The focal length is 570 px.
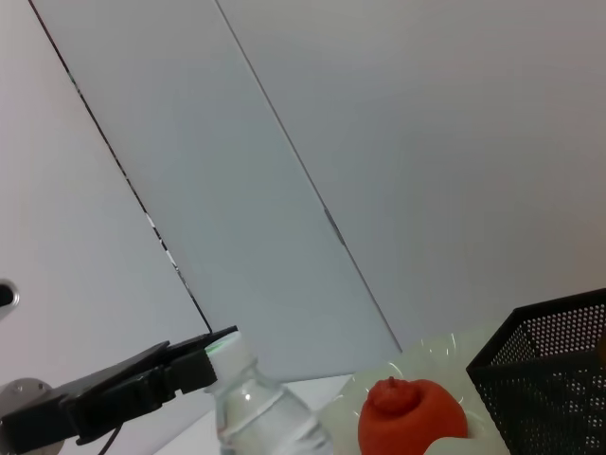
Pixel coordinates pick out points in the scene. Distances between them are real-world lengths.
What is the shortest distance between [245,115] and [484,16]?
1.059 ft

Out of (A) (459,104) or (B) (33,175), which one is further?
(B) (33,175)

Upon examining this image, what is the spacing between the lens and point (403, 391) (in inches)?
17.82

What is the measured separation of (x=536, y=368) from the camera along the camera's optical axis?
0.911ft

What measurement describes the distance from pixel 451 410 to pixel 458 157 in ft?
0.718

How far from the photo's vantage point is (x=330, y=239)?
67.6 cm

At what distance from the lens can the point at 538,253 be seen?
0.503m

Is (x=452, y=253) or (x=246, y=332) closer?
(x=452, y=253)

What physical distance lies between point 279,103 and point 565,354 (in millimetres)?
456

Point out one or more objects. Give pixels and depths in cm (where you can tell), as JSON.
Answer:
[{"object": "bottle", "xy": [258, 410]}, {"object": "orange", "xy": [412, 419], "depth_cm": 43.1}]

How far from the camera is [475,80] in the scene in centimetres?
47.9

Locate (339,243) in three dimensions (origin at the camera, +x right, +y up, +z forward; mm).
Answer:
(35, -17, 669)

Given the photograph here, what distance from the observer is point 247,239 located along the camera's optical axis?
2.599 ft

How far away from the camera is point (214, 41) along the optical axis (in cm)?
68.1

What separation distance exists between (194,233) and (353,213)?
0.338 m

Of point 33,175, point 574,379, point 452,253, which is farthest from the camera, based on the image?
point 33,175

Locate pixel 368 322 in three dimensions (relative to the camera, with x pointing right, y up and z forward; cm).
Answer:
(7.1, -11.3, 68.8)

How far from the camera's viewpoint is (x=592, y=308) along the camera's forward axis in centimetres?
31.5
